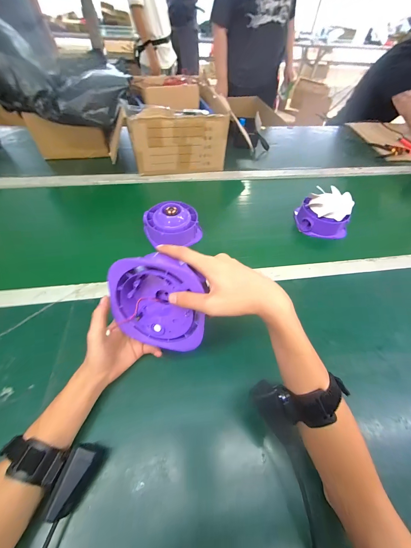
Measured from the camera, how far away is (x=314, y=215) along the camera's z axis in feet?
1.96

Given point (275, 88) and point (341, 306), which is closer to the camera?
point (341, 306)

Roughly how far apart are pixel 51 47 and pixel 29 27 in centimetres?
15.9

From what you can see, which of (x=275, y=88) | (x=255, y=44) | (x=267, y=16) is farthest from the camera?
(x=275, y=88)

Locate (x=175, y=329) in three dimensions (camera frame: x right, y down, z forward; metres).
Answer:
(-0.043, 0.079, 0.326)

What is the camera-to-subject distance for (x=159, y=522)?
28.1 centimetres

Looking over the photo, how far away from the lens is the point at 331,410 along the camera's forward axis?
247 millimetres

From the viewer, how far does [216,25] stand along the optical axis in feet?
3.93

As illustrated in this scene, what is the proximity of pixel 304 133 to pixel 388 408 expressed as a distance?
1035 millimetres

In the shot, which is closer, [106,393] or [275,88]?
[106,393]

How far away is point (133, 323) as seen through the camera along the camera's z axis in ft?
1.13

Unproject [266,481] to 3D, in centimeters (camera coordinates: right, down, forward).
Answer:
(8.2, 27.8, 30.6)

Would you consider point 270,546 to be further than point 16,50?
No

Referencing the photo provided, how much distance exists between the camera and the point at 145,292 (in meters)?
0.34

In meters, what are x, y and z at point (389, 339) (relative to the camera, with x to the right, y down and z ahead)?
(0.354, 0.127, 0.438)

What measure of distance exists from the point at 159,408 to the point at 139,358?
0.08m

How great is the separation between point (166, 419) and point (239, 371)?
133 mm

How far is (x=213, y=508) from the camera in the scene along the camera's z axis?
0.29 meters

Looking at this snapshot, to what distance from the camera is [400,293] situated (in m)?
0.50

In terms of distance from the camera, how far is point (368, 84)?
3.843 ft

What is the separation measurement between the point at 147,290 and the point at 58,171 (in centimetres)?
75.0

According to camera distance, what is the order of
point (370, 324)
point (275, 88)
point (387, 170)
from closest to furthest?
point (370, 324) → point (387, 170) → point (275, 88)

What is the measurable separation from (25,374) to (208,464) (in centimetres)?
32.1
